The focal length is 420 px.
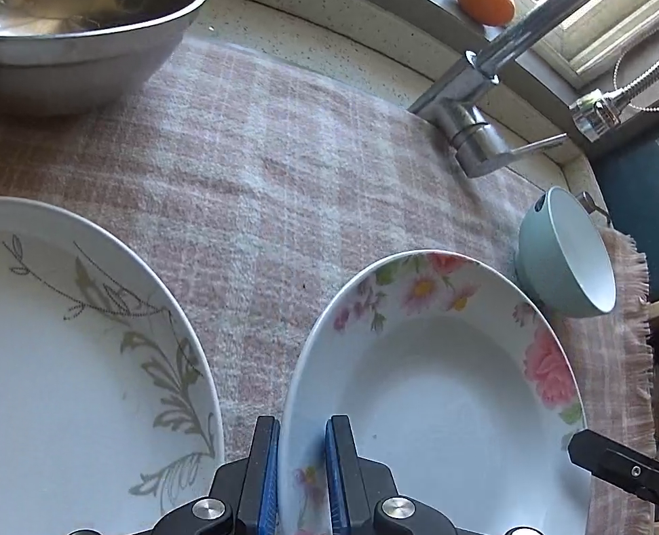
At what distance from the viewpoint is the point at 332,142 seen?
0.27 m

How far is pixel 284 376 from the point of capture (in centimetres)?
18.5

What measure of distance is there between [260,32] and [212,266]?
0.27 metres

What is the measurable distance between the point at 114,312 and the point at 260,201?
0.10m

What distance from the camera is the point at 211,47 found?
258 millimetres

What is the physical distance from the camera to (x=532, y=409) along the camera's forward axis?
18.5cm

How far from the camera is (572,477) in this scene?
6.60 inches

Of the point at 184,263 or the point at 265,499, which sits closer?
the point at 265,499

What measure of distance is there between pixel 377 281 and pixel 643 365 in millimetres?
461

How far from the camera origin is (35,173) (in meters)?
0.16

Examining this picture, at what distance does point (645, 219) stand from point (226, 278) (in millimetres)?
595

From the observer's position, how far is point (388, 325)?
0.513ft

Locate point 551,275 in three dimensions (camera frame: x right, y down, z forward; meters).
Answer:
(0.163, 0.002, 0.277)

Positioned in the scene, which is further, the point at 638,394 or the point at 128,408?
the point at 638,394

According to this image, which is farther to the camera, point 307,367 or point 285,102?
point 285,102

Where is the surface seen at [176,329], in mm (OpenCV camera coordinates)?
(-57, 22, 146)

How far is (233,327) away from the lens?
182 mm
